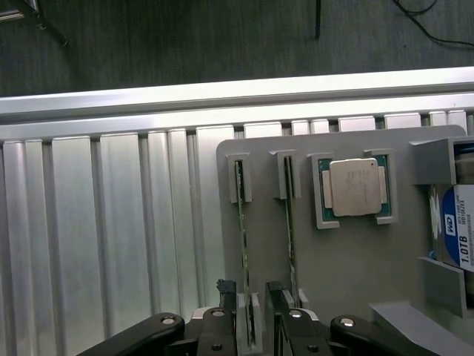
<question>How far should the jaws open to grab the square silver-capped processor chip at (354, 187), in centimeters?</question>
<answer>Approximately 3.9 centimeters.</answer>
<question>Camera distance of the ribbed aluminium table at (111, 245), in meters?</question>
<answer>It's about 0.237 meters away.</answer>
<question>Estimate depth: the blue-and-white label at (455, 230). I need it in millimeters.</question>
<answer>About 207 millimeters.</answer>
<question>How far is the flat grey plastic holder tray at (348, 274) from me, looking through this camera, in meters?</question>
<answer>Around 0.234 meters.</answer>
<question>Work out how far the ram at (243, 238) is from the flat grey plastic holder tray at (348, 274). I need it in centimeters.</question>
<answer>Close to 9.3 centimeters.</answer>
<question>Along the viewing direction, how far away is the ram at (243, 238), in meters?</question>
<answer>Depth: 0.218 meters.</answer>
